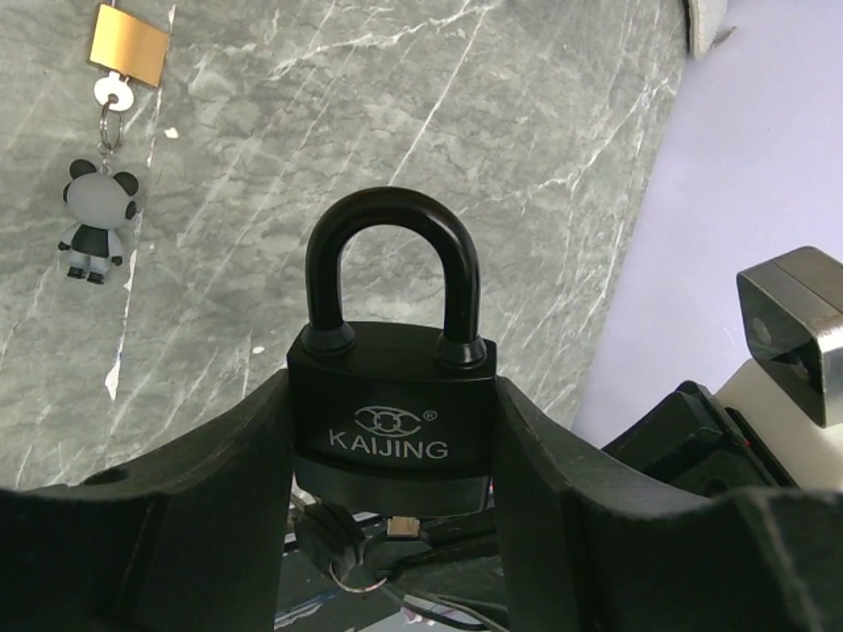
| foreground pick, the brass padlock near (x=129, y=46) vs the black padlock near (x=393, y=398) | the black padlock |
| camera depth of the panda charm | 24 cm |
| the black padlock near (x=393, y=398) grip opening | 5 cm |
